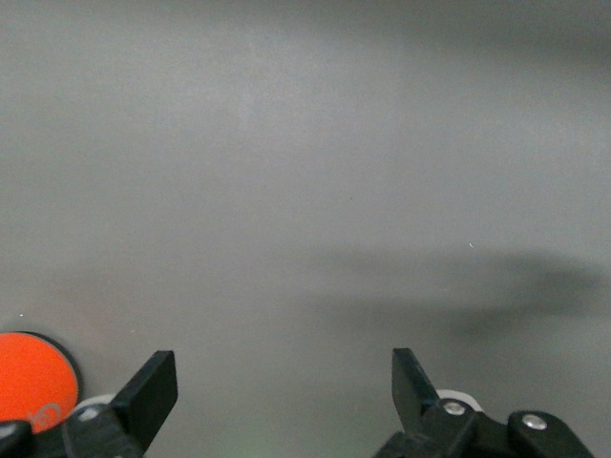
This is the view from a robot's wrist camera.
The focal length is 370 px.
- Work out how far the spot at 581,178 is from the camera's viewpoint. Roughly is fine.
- 0.52 meters.
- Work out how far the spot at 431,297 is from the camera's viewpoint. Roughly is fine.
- 0.56 meters.
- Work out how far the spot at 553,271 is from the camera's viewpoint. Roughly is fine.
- 0.55 meters.
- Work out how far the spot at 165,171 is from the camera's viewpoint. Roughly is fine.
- 0.54 meters.
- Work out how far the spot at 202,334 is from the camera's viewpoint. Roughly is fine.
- 0.59 meters.
